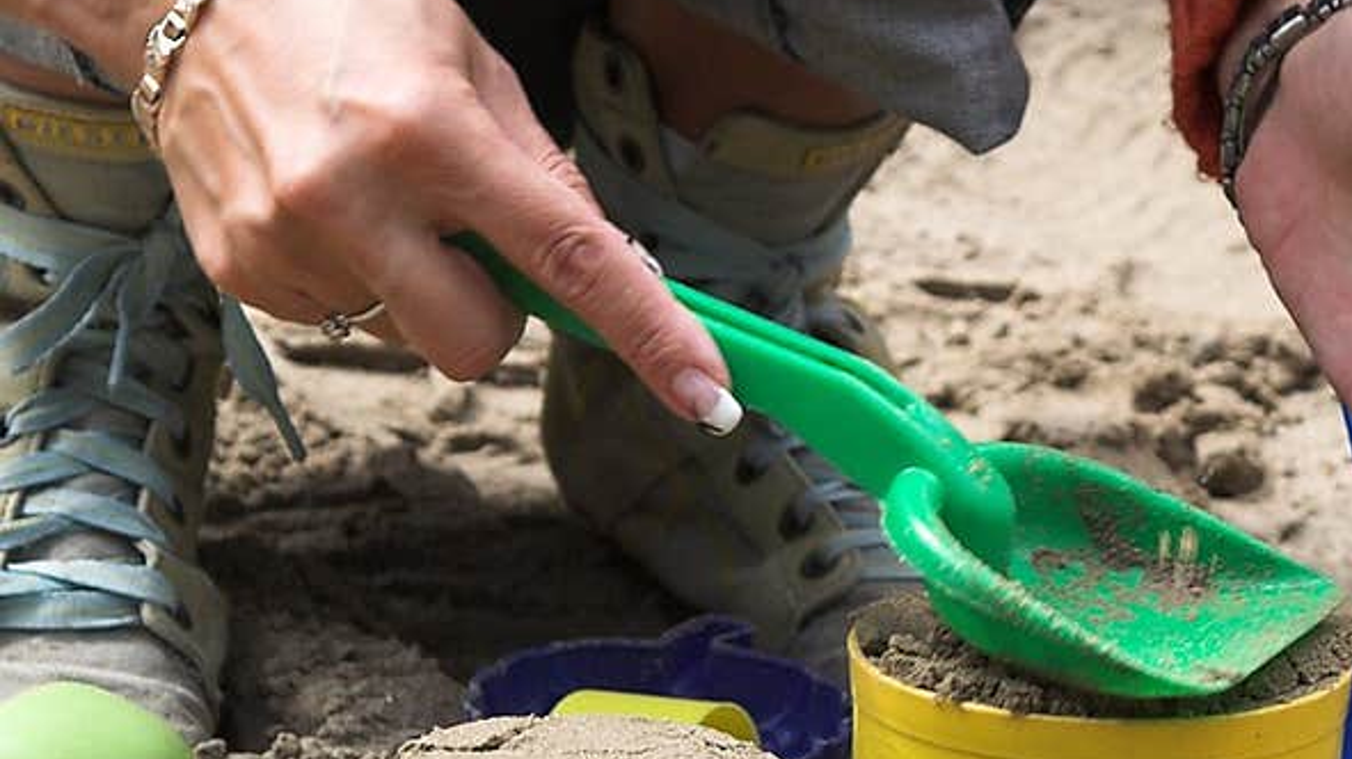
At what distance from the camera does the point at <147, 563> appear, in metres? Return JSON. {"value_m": 1.381}
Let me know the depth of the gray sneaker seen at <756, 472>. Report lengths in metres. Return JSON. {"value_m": 1.449}
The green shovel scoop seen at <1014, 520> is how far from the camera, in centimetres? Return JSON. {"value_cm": 128.3}
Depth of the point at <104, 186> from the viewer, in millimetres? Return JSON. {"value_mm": 1388}
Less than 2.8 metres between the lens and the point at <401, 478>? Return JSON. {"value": true}
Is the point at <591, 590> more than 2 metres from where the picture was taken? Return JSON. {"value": false}
